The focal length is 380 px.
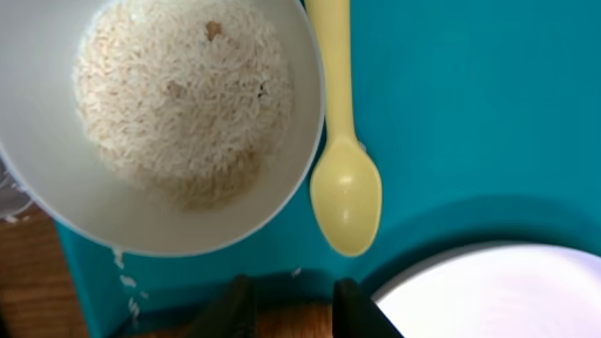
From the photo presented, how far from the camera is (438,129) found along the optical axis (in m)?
0.181

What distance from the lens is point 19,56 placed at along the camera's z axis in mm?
133

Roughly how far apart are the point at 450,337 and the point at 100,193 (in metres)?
0.194

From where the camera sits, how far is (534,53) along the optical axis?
17.1 centimetres

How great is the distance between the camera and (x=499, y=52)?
17.1 cm

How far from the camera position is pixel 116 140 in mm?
166

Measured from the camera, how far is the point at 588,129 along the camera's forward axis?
0.182 m

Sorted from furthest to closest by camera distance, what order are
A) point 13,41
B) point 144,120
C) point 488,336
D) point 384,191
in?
point 488,336 → point 384,191 → point 144,120 → point 13,41

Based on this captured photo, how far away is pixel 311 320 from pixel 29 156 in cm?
14.2

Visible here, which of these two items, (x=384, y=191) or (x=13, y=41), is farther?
(x=384, y=191)

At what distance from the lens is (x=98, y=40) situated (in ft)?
0.513

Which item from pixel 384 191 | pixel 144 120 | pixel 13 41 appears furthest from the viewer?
pixel 384 191

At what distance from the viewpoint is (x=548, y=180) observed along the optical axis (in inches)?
7.46

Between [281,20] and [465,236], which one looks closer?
[281,20]

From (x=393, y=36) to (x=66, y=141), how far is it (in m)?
0.147

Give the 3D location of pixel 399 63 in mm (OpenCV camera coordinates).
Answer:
(45, -48, 172)

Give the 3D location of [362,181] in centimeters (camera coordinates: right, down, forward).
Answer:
(2.8, 0.6, 17.6)

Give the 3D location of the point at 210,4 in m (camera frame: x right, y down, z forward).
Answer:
(-0.037, -0.068, 0.155)

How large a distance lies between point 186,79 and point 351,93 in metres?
0.072

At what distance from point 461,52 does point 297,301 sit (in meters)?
0.149

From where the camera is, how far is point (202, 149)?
0.163 meters

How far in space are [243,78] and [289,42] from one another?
2.5 cm

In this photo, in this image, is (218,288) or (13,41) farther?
(218,288)
